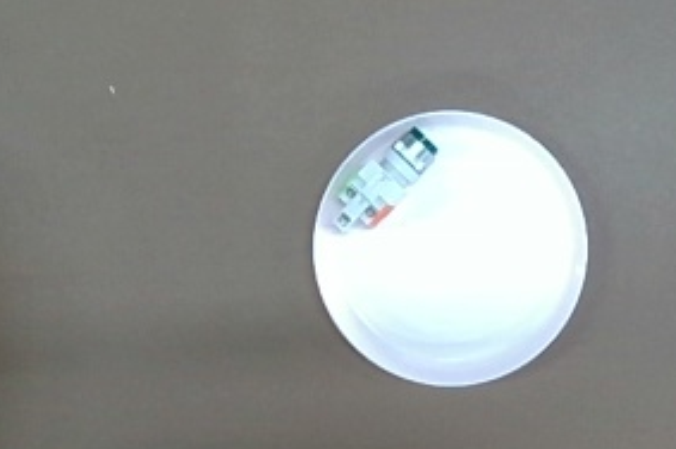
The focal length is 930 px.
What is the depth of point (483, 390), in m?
0.651
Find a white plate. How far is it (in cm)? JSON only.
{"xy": [493, 306], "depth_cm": 64.0}
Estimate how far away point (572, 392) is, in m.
0.649
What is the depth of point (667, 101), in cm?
61.8
